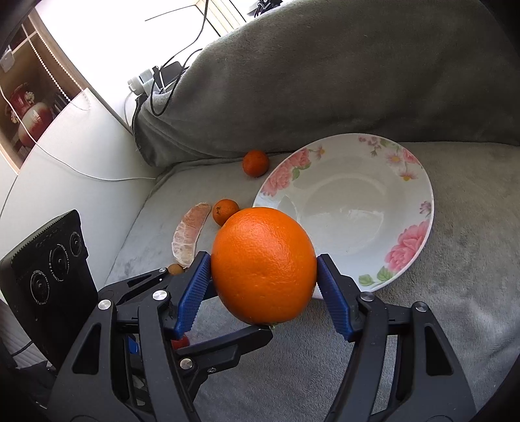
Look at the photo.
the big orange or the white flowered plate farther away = The white flowered plate
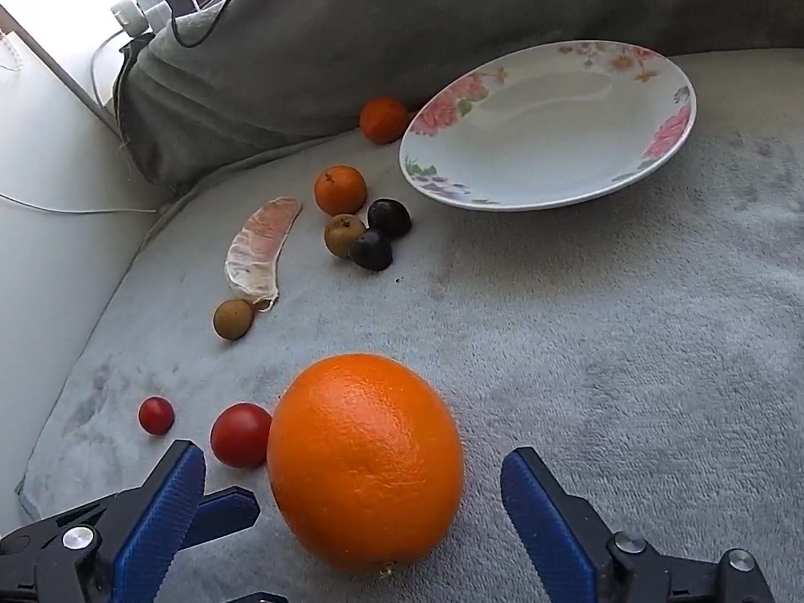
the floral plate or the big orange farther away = The floral plate
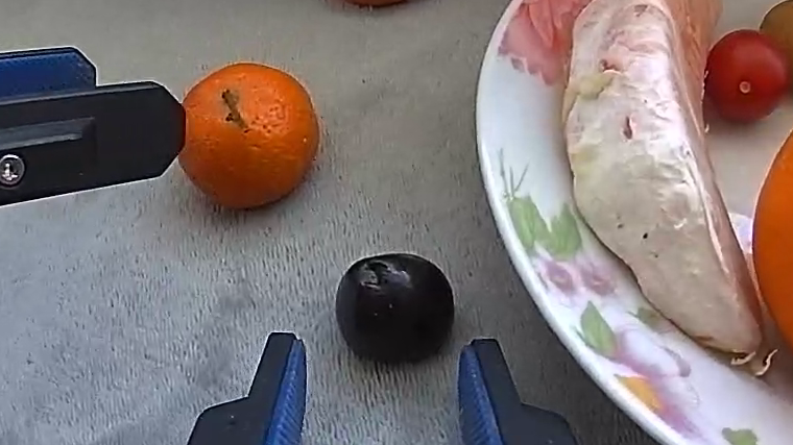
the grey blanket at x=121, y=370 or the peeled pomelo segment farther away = The grey blanket
